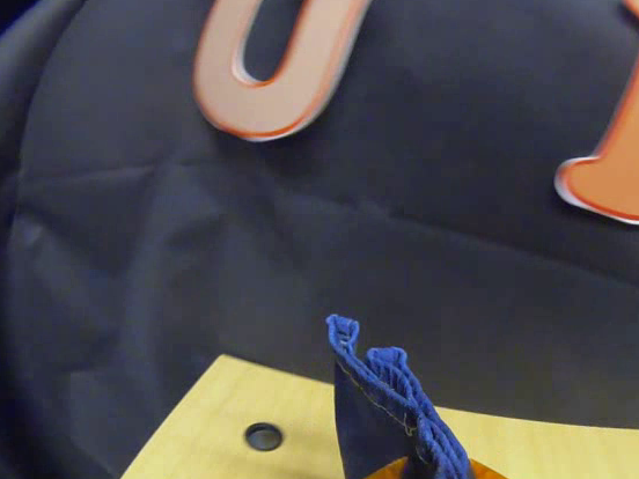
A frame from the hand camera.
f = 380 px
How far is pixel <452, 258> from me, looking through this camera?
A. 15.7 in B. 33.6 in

A

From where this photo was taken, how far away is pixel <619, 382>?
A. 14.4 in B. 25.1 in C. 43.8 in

A

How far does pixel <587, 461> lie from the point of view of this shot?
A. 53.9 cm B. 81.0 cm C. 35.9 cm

C

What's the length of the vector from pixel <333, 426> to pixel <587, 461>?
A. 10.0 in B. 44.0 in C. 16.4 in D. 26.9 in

C

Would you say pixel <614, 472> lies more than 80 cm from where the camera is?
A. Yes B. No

B

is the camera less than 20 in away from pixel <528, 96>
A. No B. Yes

B

